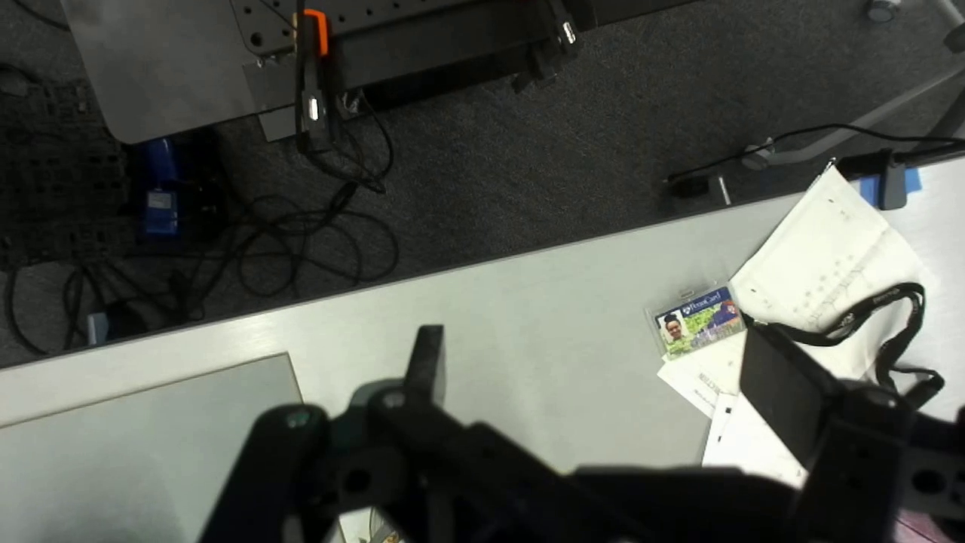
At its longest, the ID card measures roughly 3 in.
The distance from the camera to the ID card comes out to 24 in.
